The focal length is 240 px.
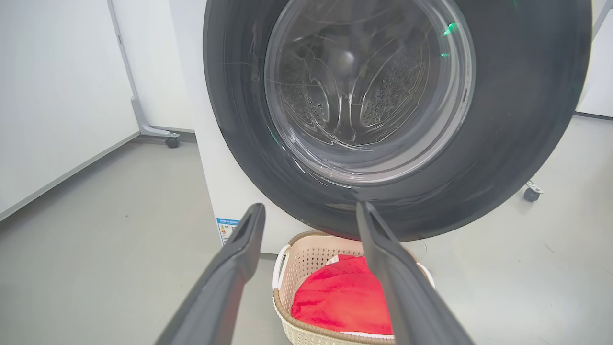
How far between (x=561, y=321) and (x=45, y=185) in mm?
1531

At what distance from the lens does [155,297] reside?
19.86 inches

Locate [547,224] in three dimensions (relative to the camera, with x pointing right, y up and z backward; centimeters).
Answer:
(86.9, -20.1, -81.0)

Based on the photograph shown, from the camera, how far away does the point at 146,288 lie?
0.52m

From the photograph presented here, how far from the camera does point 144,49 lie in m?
0.95

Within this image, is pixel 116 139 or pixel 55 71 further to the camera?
pixel 116 139

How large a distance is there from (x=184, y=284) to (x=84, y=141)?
75.4cm

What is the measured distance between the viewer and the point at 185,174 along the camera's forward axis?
0.92 metres

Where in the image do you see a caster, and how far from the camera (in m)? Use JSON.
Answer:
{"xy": [531, 193], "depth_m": 0.933}

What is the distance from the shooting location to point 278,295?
374mm

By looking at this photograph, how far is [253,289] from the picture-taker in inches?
20.91

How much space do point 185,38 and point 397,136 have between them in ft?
1.28

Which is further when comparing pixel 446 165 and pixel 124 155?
pixel 124 155

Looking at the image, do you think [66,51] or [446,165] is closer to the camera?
[446,165]

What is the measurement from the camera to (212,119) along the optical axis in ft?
1.39

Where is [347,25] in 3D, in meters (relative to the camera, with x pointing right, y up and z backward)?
(0.064, 0.228, -0.365)

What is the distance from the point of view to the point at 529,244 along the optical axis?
726 mm

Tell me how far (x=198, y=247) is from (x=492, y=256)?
838 millimetres

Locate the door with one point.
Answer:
(507, 120)
